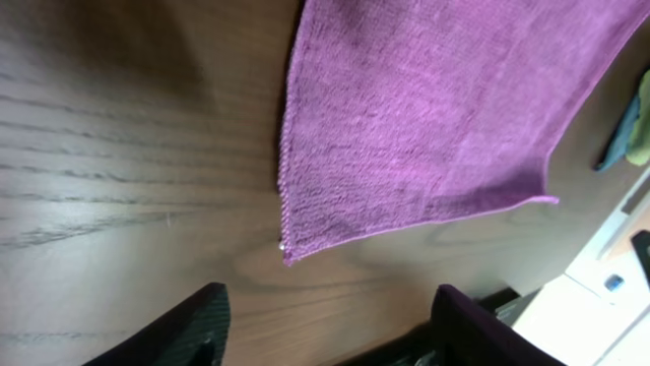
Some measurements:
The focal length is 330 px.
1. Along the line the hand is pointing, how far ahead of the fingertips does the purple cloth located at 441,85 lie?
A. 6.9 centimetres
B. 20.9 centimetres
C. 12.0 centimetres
C
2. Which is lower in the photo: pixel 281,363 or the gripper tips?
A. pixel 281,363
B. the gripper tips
A
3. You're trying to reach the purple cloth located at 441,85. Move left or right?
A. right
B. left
A
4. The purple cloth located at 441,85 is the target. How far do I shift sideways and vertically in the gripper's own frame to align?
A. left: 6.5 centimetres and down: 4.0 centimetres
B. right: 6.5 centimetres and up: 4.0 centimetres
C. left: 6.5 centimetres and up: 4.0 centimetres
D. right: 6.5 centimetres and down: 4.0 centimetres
B
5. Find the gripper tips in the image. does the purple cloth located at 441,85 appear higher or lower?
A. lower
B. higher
B
